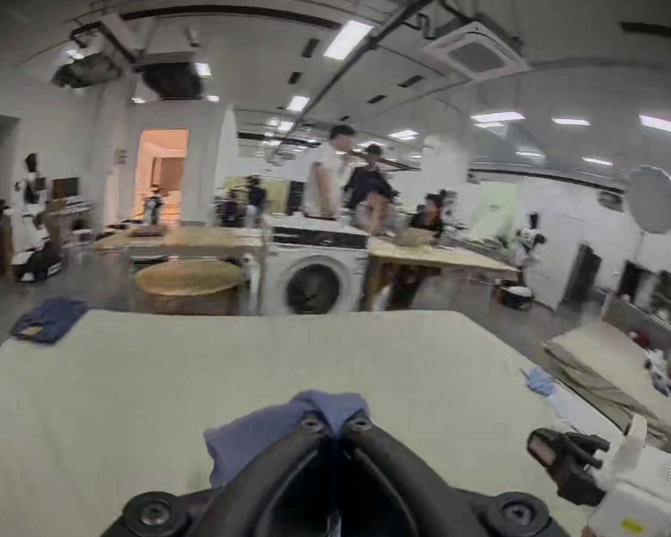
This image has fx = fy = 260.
### which is nearer, pixel x=432, y=124 or pixel x=482, y=435
pixel x=482, y=435

### Estimate the camera's range to pixel x=505, y=303. Answer in cm.
about 345 centimeters

### How much farther into the scene does pixel x=511, y=387 lie than pixel x=447, y=428 (cm)?
about 17 centimeters

### Which is farther away in this picture, pixel x=219, y=157 or pixel x=442, y=250?
pixel x=219, y=157

### Estimate the distance that separates pixel x=219, y=157 and pixel x=442, y=250. Answer in cm.
about 537 centimeters

### Checking: how far is pixel x=505, y=303 from pixel x=511, y=387 (cm)?
about 348 centimeters

